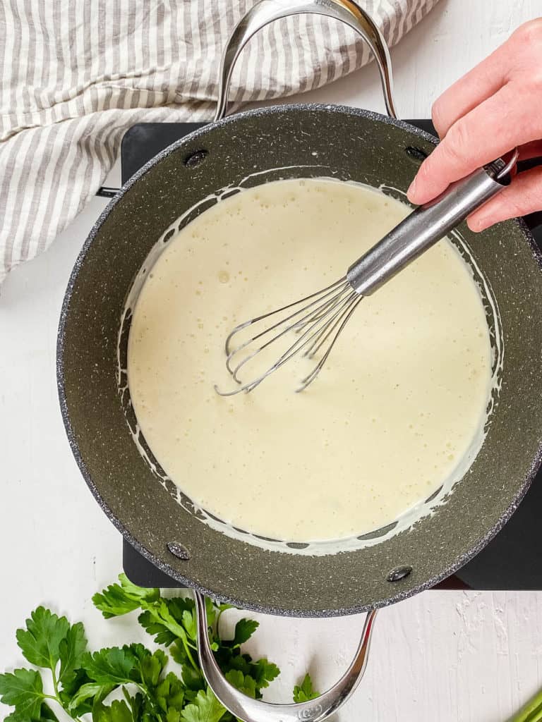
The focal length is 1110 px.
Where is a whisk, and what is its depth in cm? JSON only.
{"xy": [358, 281], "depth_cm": 56.3}
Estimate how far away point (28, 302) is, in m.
0.71
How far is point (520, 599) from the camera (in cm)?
69.8
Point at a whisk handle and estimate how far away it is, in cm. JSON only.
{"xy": [428, 227], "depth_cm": 53.6}
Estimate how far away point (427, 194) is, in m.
0.53
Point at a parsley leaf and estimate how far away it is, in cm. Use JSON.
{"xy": [123, 598], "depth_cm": 68.8}
